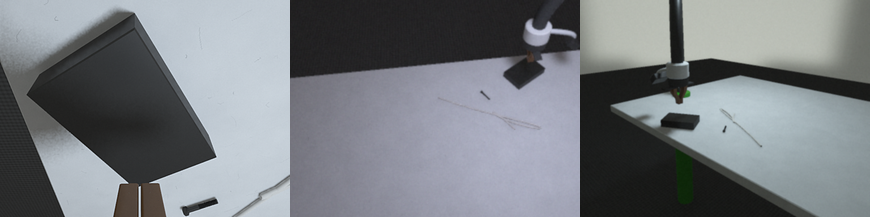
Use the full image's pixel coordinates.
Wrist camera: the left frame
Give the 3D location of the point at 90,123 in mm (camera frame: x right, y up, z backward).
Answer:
(-36, -10, -152)

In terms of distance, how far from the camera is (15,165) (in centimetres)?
121.8

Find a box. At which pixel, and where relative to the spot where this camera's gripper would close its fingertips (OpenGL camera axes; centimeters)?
(125,106), offset (-1.0, 4.4, -3.1)

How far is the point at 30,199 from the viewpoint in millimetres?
1434

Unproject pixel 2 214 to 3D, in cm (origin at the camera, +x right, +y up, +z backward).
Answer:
(-95.6, -71.3, -153.1)

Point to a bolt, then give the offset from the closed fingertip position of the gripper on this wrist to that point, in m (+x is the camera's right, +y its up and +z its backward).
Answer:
[198,207], offset (0.065, -0.073, -0.154)

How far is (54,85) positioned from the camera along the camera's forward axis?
0.132 metres

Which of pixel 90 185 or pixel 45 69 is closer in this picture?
pixel 45 69

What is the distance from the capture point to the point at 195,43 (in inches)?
5.81

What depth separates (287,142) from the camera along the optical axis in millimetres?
211

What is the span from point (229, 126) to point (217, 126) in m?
0.011

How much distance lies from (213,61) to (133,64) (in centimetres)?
6.2

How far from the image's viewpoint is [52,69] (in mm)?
144

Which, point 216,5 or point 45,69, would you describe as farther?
point 45,69

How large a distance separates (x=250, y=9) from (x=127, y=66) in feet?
0.266

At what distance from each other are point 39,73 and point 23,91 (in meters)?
0.022

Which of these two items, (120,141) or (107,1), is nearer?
(107,1)

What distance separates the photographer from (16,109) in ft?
3.233

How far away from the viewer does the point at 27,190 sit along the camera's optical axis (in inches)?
53.88
